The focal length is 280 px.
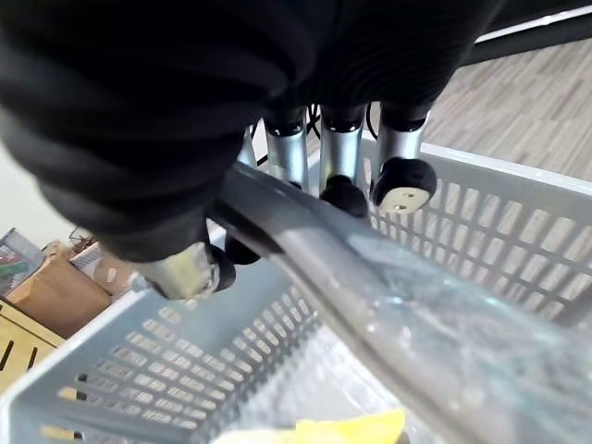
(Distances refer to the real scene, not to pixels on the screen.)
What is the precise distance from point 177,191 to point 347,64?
2.04 inches

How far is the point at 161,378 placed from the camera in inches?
9.79

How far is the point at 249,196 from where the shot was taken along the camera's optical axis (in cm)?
9.1

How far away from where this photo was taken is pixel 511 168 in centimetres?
19.0

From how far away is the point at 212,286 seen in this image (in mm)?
101

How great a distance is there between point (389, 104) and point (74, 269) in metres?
1.807

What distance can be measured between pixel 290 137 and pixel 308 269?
0.198 feet

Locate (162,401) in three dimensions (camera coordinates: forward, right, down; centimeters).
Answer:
(25.5, -11.6, 15.4)

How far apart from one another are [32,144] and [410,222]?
27.0 centimetres

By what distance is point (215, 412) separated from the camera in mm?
300

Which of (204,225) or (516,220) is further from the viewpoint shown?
(516,220)

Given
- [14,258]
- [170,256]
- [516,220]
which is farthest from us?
[14,258]

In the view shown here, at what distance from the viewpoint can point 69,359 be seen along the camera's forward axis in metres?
0.205

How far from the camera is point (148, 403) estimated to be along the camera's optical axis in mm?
248

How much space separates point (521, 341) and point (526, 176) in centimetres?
17.0

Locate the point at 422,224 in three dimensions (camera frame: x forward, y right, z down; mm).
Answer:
(261, 123, -7)

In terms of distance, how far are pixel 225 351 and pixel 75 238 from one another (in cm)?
184.0

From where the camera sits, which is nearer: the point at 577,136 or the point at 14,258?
the point at 577,136

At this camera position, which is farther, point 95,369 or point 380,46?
point 95,369

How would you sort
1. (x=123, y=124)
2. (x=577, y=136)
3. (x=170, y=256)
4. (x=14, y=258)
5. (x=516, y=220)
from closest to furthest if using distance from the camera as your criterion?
(x=123, y=124) → (x=170, y=256) → (x=516, y=220) → (x=577, y=136) → (x=14, y=258)

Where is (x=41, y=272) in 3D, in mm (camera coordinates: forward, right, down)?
(1338, -1190, 192)

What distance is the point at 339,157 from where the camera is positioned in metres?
0.123

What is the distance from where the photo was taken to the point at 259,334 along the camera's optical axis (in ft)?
0.986
